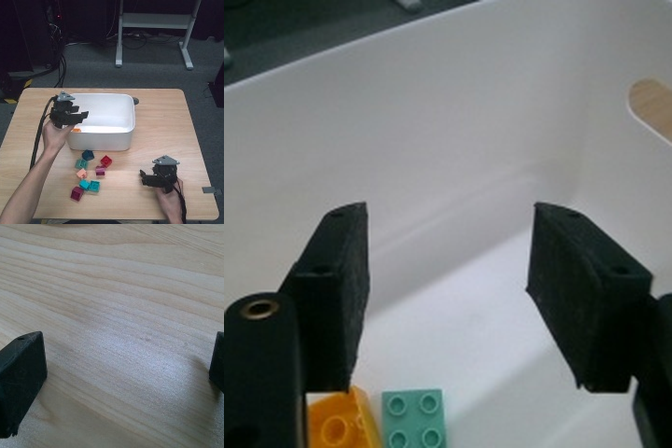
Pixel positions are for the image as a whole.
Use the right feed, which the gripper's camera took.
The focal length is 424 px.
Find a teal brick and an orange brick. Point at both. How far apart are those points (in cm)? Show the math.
Teal brick: at (413, 417), depth ≈ 20.9 cm
Orange brick: at (337, 423), depth ≈ 19.0 cm
Difference in the image plane ≈ 3.5 cm
Depth difference = 20.9 - 19.0 = 1.9 cm
Total distance = sqrt(difference in the image plane^2 + depth difference^2) = sqrt(3.5^2 + 1.9^2) = 4.0 cm
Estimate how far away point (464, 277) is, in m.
0.273
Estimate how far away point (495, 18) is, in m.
0.202
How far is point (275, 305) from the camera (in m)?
0.070
